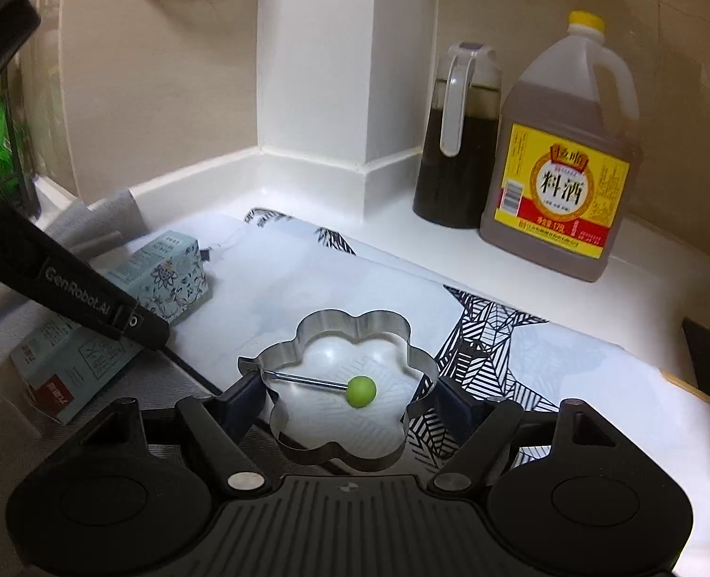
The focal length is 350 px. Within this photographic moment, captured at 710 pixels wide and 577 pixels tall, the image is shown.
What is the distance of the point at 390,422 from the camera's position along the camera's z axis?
14.3 centimetres

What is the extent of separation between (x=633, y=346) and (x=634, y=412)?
0.114 metres

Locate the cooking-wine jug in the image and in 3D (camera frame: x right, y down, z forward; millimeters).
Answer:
[565, 181], at (184, -95, 258)

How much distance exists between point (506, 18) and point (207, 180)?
0.389 m

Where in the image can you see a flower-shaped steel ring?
[354,331]

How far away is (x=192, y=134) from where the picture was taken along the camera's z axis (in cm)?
30.7

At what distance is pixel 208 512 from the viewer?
0.045 metres

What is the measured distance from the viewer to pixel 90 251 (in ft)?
0.764

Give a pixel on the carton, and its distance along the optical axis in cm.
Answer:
(166, 275), 18.1 cm

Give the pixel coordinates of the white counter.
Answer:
[401,247]

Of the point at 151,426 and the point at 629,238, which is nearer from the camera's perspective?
the point at 151,426

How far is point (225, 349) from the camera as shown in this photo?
18.8cm

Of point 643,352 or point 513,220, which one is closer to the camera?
point 643,352

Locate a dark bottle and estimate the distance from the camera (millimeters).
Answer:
[457, 163], 318 millimeters

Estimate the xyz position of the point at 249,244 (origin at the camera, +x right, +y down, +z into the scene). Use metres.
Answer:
(-0.089, -0.037, 0.287)

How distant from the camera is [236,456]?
0.064m

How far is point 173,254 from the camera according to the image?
181mm

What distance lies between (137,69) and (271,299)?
0.246m

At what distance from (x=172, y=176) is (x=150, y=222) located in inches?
1.99

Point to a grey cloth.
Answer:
[96,219]

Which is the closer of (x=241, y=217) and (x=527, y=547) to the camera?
(x=527, y=547)

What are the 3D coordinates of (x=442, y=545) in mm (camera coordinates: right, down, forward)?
(13, 37, 40)

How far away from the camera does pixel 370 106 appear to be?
0.987 ft
